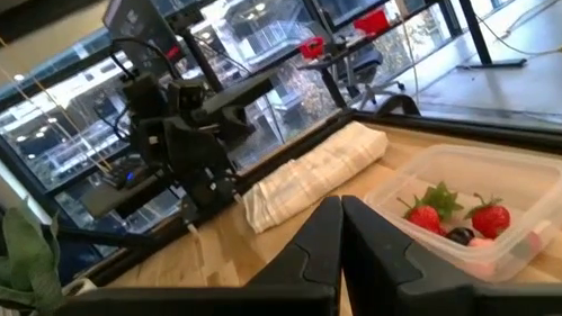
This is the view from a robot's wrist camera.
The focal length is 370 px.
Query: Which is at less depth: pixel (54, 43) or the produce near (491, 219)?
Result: the produce near (491, 219)
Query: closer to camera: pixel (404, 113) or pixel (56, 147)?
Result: pixel (404, 113)
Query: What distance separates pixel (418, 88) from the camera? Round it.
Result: approximately 12 feet
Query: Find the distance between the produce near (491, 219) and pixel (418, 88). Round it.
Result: approximately 12 feet
